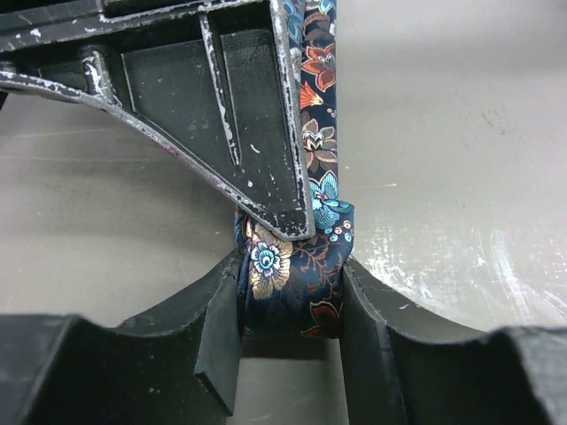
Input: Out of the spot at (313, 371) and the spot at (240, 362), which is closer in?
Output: The closer one is the spot at (240, 362).
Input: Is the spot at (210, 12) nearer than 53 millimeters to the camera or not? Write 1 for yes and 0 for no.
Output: 0
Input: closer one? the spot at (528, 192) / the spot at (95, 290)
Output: The spot at (95, 290) is nearer.
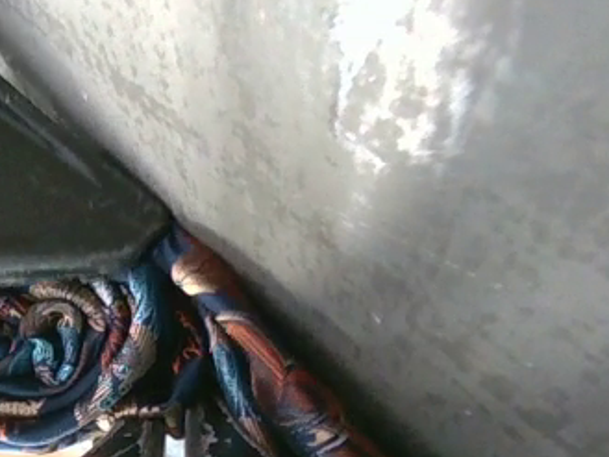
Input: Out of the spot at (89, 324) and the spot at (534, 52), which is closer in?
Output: The closer one is the spot at (534, 52).
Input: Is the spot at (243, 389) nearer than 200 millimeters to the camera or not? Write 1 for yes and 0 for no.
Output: 1
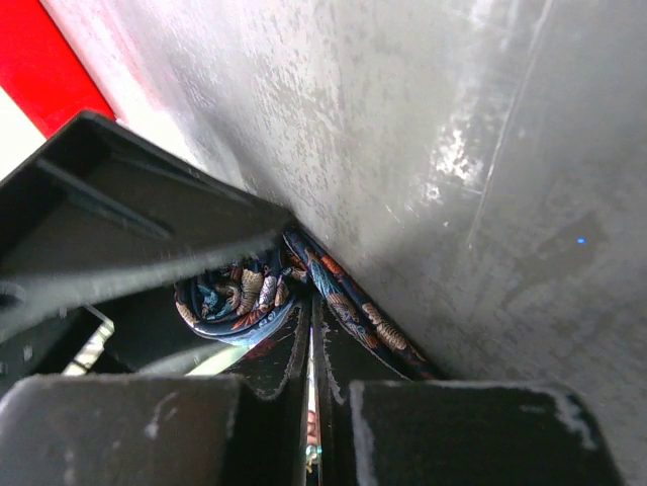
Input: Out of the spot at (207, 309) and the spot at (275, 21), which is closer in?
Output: The closer one is the spot at (275, 21).
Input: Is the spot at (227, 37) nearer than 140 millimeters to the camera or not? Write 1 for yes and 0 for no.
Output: 1
